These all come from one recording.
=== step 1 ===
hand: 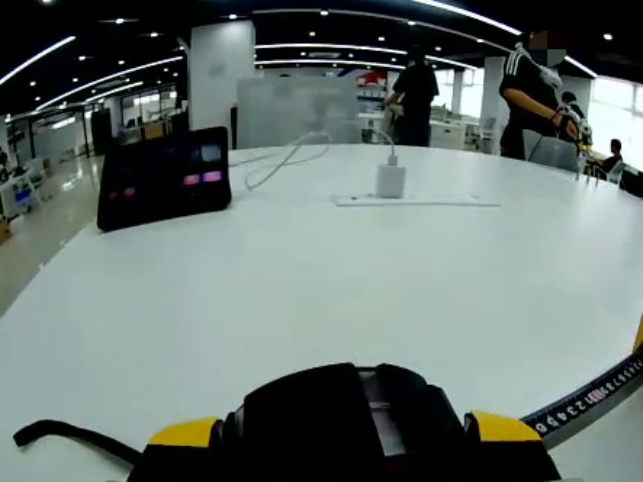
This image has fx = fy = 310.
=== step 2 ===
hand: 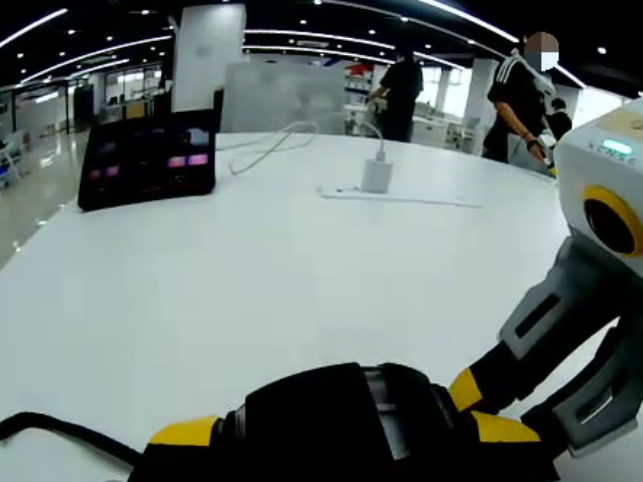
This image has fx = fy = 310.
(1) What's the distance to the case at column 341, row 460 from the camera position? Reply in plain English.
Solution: The depth is 65 millimeters.
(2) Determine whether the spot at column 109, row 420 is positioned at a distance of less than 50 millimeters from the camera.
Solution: nope
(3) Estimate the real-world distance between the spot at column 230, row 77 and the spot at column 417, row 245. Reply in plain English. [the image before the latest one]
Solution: Approximately 4718 millimeters.
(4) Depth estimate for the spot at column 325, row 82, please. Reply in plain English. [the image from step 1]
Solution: Its depth is about 1029 millimeters.
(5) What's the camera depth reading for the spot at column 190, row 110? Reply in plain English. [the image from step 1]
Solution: Approximately 4123 millimeters.
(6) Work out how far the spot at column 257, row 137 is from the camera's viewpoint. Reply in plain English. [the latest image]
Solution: Approximately 920 millimeters.
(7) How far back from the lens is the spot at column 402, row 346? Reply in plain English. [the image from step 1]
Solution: The depth is 202 millimeters.
